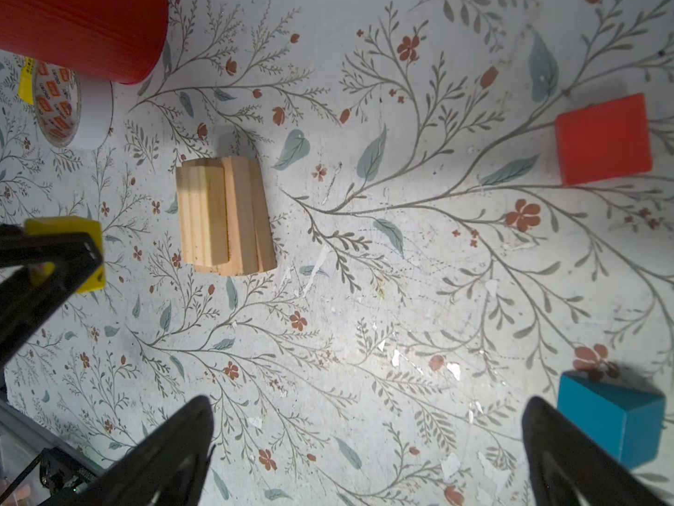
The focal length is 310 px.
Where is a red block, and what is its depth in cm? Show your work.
Pixel: (602, 134)
Opposite edges: (597, 105), (610, 178)
Span in the image = √((610 - 597)² + (178 - 105)²) = 74 px
Actual span ≈ 2.9 cm
Depth = focal length · actual span / span in the image = 310 · 2.9 / 74 = 12.1 cm
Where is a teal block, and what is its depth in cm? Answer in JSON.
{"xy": [618, 415], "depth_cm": 13.6}
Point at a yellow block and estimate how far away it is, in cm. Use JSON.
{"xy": [42, 225], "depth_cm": 13.8}
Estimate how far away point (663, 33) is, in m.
0.13
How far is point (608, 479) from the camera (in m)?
0.06
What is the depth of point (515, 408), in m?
0.17
